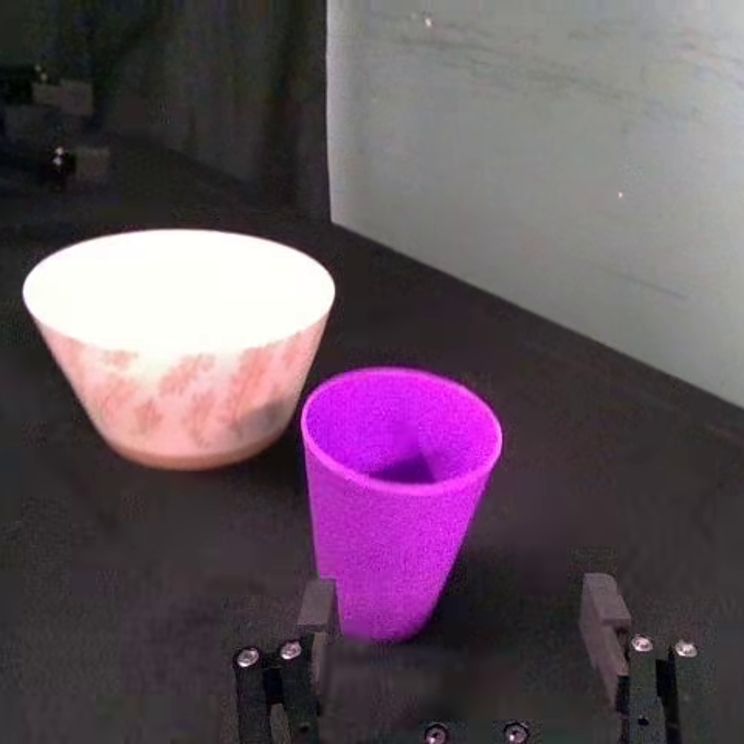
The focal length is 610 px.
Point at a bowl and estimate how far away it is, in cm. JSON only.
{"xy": [179, 349], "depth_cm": 22.9}
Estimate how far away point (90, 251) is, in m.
0.301
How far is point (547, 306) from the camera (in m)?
0.823
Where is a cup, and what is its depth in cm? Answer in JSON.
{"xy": [396, 496], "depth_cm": 17.3}
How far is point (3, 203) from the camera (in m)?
0.547
